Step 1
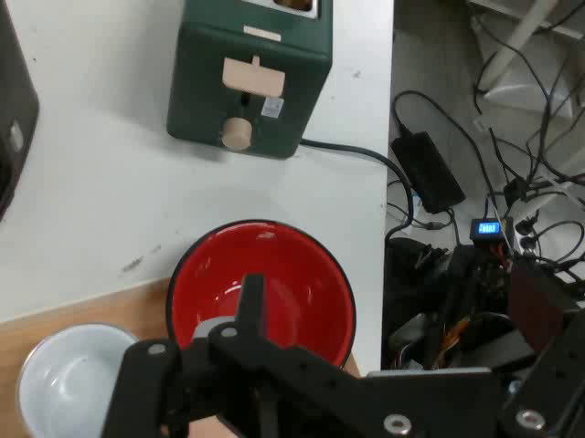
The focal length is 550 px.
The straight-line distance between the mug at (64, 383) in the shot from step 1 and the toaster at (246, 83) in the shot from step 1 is 276 mm.
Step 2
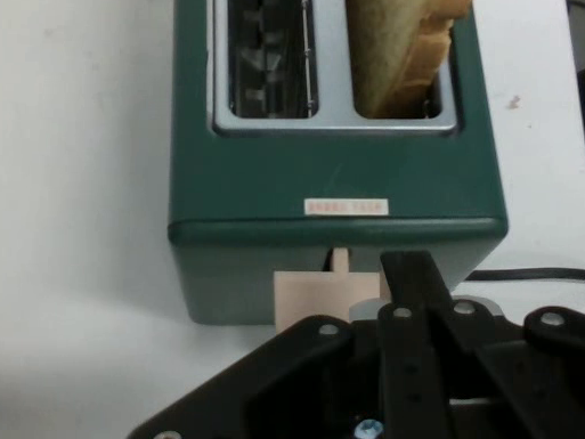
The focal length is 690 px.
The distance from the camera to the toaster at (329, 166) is 253 mm.
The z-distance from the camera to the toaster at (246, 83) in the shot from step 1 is 440 mm.
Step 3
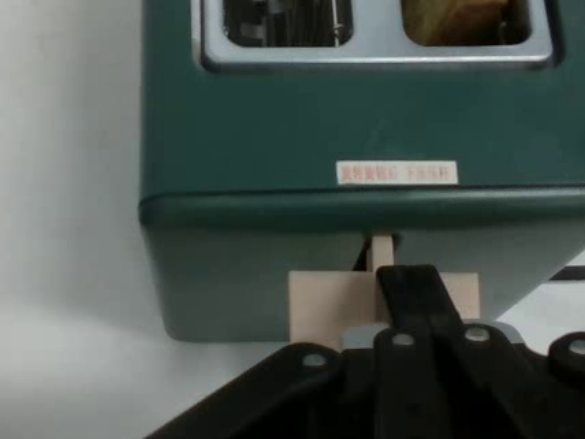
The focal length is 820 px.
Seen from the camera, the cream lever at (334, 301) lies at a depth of 218 mm.
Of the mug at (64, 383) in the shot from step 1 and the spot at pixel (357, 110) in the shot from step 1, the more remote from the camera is the spot at pixel (357, 110) in the shot from step 1.
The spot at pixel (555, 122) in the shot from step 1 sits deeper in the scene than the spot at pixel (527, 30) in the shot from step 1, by 227 mm.
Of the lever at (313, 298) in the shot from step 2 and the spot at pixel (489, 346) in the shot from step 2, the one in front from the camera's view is the spot at pixel (489, 346) in the shot from step 2.
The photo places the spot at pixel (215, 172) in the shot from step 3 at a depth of 203 mm.
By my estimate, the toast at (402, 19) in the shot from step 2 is 273 mm from the camera.
